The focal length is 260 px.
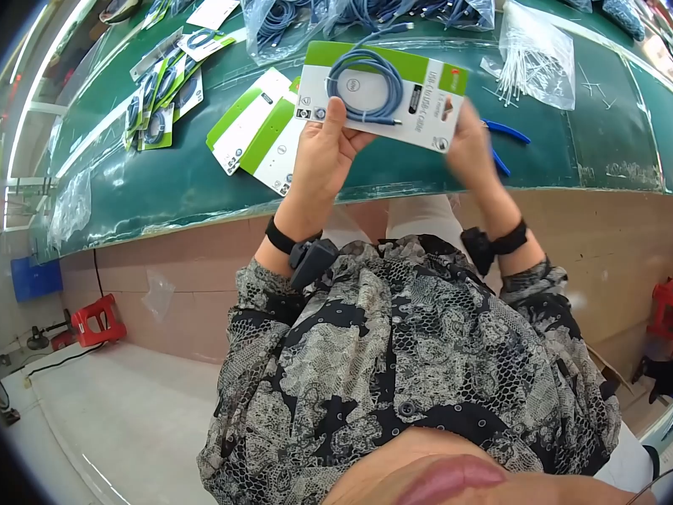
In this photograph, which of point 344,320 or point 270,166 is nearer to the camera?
point 344,320

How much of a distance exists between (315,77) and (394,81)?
9.1 centimetres

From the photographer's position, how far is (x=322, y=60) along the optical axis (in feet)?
0.758

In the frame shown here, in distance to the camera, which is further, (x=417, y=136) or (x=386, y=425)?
(x=417, y=136)

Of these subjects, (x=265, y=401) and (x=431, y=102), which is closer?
(x=265, y=401)

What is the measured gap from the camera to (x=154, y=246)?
133.1 centimetres

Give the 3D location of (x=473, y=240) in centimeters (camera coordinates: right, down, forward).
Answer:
(19.3, -1.6, 33.0)

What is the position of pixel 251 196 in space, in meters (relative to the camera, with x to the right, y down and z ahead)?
(-0.154, -0.100, 0.439)

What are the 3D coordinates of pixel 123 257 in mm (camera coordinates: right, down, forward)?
(-1519, 45, 1371)

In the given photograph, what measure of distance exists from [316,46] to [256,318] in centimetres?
33.9

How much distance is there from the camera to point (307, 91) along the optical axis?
0.834 ft

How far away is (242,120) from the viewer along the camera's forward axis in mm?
395

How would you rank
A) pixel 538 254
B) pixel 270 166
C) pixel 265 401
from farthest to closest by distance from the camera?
pixel 270 166, pixel 538 254, pixel 265 401

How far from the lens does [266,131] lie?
38.5 cm

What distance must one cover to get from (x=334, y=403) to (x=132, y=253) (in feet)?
5.994

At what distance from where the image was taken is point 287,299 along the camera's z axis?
0.349 meters

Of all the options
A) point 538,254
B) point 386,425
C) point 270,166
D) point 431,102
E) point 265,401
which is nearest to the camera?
point 386,425

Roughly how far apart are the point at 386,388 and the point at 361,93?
0.288 meters

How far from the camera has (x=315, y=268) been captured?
0.306m

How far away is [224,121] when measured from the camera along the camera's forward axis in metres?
0.402

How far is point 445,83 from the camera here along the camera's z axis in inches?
8.15

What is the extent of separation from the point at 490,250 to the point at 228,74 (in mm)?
592

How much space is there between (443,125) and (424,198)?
1.030ft
